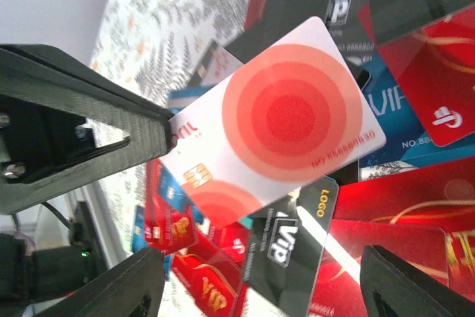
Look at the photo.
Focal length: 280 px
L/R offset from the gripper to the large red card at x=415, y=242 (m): right: 0.067
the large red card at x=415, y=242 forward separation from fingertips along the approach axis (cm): 2.7
